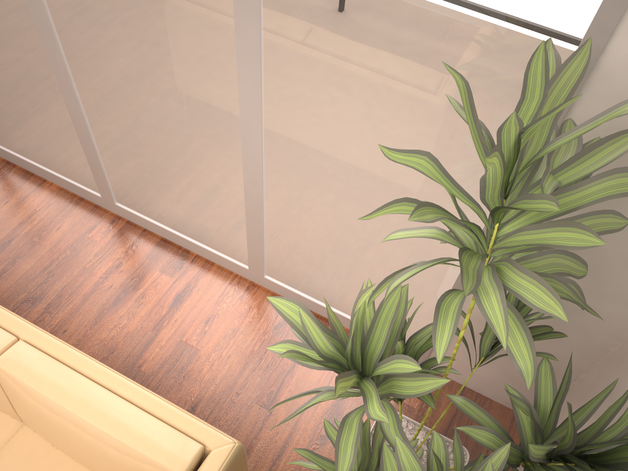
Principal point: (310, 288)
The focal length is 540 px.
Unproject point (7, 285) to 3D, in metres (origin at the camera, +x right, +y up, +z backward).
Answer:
(-1.68, 0.01, -2.99)

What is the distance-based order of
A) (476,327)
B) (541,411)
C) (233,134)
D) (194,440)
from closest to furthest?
(541,411), (194,440), (233,134), (476,327)

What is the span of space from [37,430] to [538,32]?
2.14 m

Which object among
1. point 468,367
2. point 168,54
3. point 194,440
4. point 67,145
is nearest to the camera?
point 194,440

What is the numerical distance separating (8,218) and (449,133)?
8.93ft

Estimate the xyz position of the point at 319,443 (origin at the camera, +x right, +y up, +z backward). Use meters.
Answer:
(0.05, -0.76, -2.63)

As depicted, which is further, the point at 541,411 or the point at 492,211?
the point at 541,411

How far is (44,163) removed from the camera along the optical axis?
10.7 ft

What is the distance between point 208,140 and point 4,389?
4.15 ft

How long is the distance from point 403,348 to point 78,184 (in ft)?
7.97

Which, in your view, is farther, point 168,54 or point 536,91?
point 168,54

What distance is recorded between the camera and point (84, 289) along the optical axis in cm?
301

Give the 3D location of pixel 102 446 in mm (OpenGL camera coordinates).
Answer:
(-688, -524, -1795)

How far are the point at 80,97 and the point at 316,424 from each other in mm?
1931

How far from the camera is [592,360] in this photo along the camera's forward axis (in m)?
2.21

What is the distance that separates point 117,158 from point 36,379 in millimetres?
1377

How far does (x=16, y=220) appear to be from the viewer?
324 centimetres

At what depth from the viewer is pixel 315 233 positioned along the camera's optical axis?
2.46 metres

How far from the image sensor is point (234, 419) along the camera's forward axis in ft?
8.76

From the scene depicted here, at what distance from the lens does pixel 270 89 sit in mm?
1942

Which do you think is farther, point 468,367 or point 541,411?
point 468,367

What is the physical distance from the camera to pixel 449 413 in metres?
2.75

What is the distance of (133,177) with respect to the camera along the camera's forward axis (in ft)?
9.43
